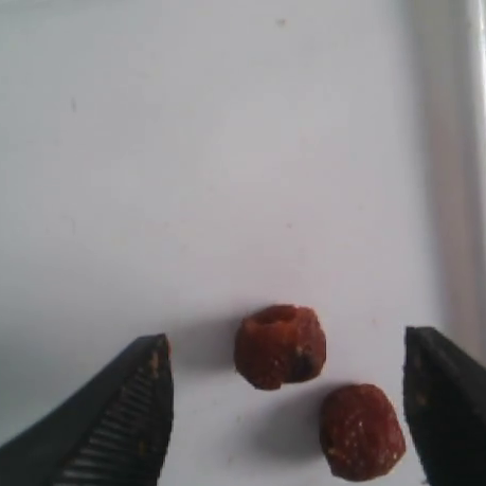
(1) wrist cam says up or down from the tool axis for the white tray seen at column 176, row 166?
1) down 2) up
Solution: 2
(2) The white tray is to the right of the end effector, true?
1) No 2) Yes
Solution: 1
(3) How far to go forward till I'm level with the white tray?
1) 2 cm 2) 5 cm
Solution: 2
